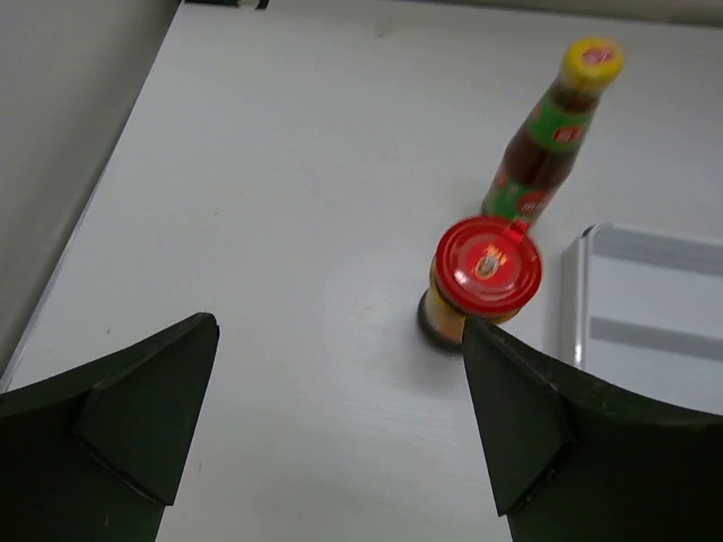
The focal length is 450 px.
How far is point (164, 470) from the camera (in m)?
0.112
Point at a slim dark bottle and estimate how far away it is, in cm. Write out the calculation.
Location: (543, 149)
Endpoints: (528, 118), (581, 144)
Size in pixels = sqrt((581 - 528)^2 + (144 - 118)^2) = 59 px
Actual size: about 4.1 cm
Distance = focal length * actual size / size in pixels = 450 * 4.1 / 59 = 31.3 cm
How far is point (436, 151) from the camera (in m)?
0.463
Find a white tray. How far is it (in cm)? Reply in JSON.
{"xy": [641, 328], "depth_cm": 37.5}
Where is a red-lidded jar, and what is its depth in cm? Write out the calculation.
Location: (486, 271)
Endpoints: (447, 231), (501, 322)
Size in pixels = sqrt((501 - 447)^2 + (322 - 231)^2) = 106 px
Actual size: about 6.4 cm
Distance = focal length * actual size / size in pixels = 450 * 6.4 / 106 = 27.2 cm
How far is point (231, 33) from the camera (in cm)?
54.2
